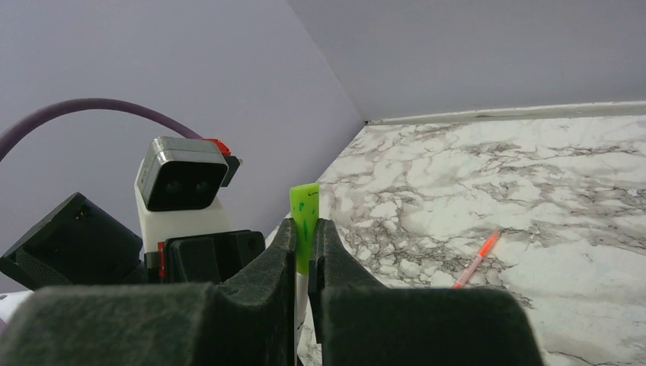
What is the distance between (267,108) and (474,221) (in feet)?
1.724

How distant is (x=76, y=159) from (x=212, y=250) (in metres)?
0.550

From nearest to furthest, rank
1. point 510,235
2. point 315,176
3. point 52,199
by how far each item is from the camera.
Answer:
point 510,235 → point 52,199 → point 315,176

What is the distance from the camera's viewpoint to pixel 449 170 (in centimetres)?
58.7

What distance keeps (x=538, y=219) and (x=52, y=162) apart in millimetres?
763

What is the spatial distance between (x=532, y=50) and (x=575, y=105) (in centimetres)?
11.5

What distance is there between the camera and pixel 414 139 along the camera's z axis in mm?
725

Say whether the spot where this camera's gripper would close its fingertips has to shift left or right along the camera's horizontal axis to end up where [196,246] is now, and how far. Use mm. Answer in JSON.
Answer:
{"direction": "left", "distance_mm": 65}

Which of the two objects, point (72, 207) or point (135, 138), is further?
point (135, 138)

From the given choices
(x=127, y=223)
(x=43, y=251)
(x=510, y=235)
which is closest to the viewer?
(x=43, y=251)

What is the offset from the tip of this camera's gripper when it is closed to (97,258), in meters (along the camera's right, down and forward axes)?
(-0.148, 0.032, 0.073)

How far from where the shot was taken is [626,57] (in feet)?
1.489

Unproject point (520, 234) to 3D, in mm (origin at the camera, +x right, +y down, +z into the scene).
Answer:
(252, 63, 423)

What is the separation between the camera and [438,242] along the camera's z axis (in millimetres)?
487

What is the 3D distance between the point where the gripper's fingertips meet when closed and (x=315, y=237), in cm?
3.2

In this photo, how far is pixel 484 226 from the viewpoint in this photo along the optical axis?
46.2 centimetres

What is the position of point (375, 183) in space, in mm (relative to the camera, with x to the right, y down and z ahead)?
(104, -4, 684)

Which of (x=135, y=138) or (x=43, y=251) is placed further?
(x=135, y=138)

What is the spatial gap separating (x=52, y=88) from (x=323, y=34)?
558 mm

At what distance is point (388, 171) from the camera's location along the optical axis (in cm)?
69.2

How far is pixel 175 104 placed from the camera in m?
0.668

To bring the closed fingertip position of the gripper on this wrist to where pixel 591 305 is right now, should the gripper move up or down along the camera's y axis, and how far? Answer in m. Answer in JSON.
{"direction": "down", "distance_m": 0.102}

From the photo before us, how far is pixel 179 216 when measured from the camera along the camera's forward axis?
20.3cm

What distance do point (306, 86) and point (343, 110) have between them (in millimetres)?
134

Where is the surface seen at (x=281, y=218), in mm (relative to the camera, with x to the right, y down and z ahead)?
(-111, 83, 836)

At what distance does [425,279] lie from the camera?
454mm
